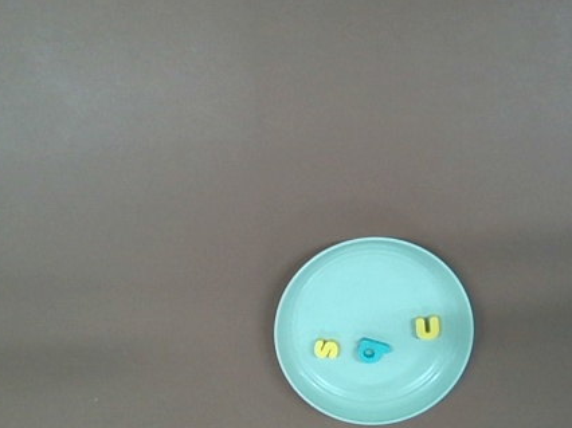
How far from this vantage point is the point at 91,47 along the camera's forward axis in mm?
512

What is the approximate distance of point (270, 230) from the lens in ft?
1.718

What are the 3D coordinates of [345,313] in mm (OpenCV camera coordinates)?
(61, 102, 527)

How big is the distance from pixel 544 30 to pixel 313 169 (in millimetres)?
247

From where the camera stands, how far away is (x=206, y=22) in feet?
1.645

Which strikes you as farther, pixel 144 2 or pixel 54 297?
pixel 54 297

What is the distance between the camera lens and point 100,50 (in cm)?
51.2

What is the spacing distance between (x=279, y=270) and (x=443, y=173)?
0.617ft

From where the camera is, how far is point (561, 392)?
52.3cm

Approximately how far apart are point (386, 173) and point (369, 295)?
124 mm

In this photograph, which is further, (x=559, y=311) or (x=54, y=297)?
(x=54, y=297)

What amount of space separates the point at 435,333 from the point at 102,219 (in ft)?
1.171

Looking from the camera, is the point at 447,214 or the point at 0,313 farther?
the point at 0,313

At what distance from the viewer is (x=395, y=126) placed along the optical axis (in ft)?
1.644

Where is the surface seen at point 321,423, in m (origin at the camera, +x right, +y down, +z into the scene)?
(0.039, 0.228, 0.548)

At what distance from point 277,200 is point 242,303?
0.114 meters

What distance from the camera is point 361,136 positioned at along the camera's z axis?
505 mm

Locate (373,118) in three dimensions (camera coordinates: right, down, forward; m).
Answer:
(0.084, -0.090, 0.502)

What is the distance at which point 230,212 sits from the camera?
52.4 cm

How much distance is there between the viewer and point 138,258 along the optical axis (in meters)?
0.538

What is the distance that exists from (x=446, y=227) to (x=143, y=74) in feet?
1.079
